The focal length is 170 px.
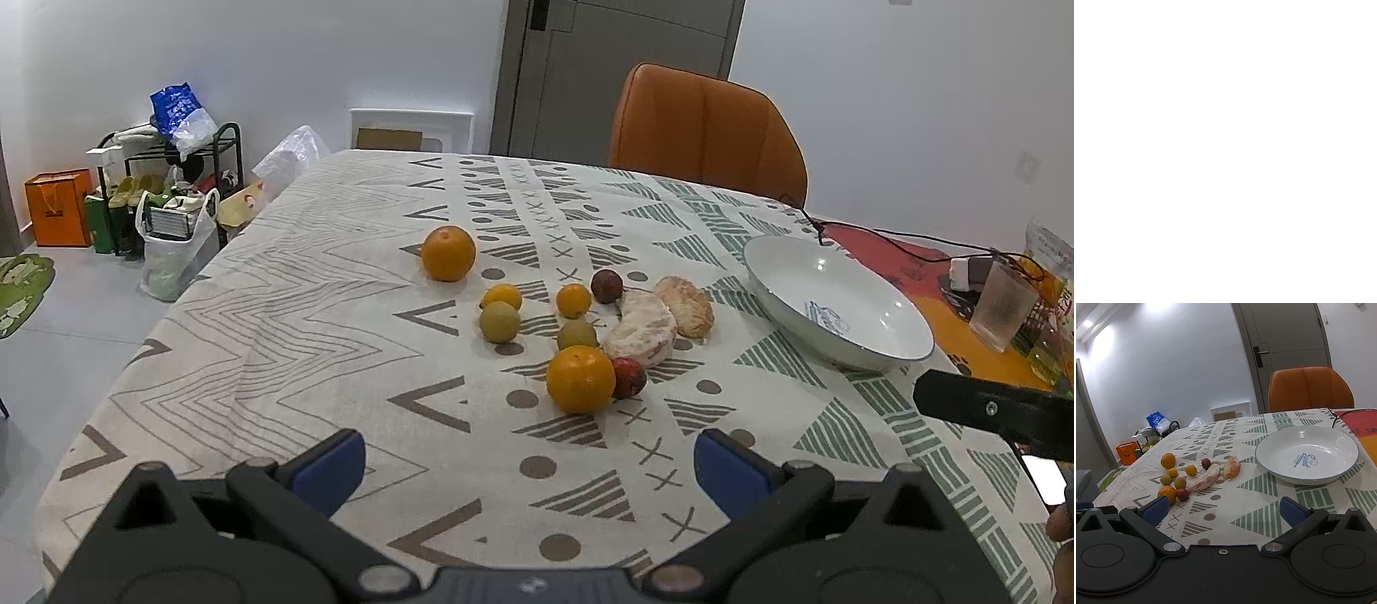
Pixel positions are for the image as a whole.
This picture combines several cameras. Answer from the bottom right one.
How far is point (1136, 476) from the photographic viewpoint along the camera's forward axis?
0.456m

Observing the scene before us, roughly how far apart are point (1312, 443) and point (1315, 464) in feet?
0.252

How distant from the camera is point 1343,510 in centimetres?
19.8

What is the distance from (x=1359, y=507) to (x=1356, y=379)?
1.329m

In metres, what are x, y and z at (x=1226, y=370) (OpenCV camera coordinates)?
(0.004, -0.884, 1.707)

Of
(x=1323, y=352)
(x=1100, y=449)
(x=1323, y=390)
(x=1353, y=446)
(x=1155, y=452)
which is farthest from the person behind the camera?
(x=1100, y=449)

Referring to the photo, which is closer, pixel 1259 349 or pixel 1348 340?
pixel 1348 340

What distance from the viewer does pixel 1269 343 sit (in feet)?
4.795

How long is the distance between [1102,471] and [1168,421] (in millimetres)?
1516

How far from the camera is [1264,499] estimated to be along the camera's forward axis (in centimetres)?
27.0

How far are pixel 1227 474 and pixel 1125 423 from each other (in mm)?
2565

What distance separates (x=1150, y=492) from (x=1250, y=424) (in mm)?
380

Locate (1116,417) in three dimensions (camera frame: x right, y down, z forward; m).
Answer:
(-1.741, -0.578, 2.299)

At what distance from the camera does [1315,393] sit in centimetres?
79.9

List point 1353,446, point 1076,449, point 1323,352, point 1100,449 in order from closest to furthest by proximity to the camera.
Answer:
point 1353,446 < point 1323,352 < point 1076,449 < point 1100,449

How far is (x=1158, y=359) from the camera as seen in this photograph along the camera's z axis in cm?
176.5

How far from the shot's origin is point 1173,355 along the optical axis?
5.620 feet

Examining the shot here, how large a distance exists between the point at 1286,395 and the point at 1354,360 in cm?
82.1

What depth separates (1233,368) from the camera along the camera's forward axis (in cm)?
167.6

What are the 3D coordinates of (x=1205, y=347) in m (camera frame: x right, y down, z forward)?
(-0.227, -1.150, 1.614)

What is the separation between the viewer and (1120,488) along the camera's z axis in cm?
41.2

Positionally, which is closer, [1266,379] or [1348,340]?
[1348,340]
